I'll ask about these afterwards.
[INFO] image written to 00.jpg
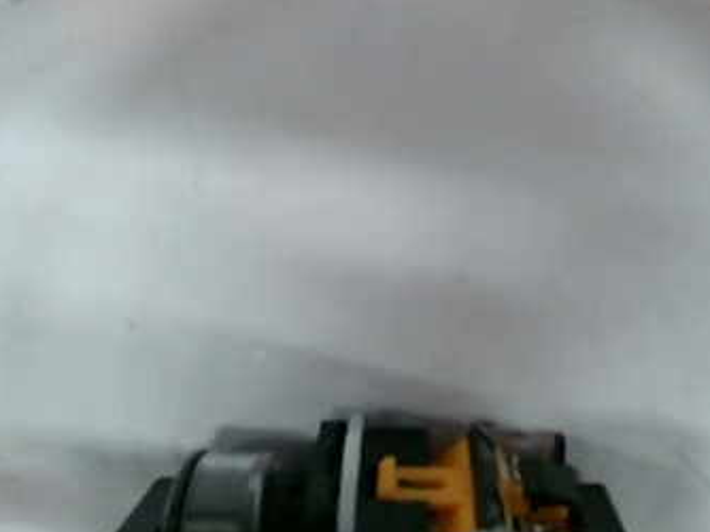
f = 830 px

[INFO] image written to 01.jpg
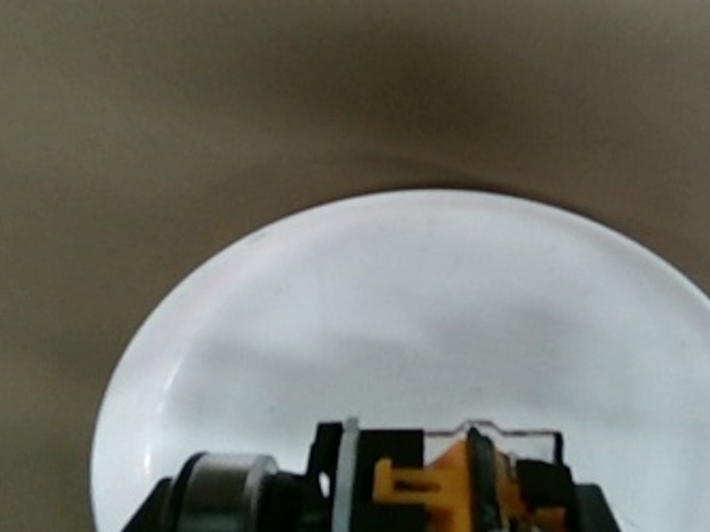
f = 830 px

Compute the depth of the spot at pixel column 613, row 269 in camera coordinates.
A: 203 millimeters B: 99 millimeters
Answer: A
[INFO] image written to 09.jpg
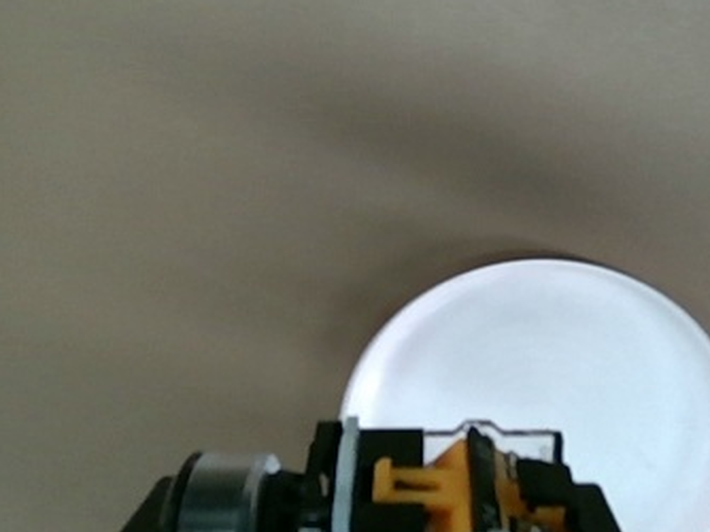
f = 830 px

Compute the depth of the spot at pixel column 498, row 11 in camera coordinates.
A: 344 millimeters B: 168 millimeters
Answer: A
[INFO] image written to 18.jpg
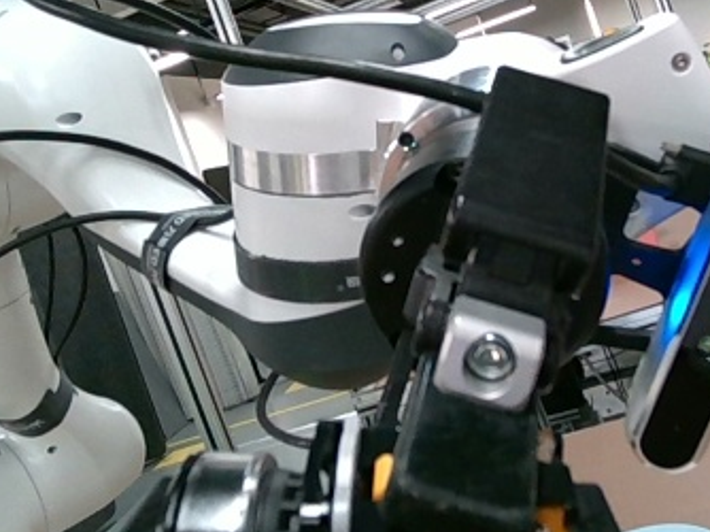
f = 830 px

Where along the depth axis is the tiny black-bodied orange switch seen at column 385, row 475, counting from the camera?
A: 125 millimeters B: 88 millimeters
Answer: A
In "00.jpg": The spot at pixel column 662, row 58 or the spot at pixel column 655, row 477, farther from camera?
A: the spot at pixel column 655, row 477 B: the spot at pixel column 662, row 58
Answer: A
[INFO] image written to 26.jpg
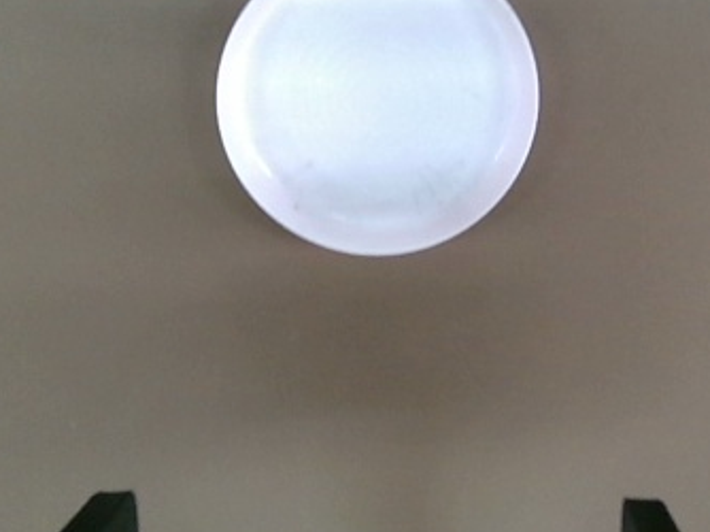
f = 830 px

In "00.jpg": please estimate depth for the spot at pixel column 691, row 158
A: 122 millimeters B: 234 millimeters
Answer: A
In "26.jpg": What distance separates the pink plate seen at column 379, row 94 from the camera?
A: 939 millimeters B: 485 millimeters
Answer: B
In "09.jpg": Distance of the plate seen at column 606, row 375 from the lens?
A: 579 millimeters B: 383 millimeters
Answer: B
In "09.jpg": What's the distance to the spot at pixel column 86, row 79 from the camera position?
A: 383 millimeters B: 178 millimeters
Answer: A
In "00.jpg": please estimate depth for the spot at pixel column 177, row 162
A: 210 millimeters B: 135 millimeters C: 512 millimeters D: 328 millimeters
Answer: B
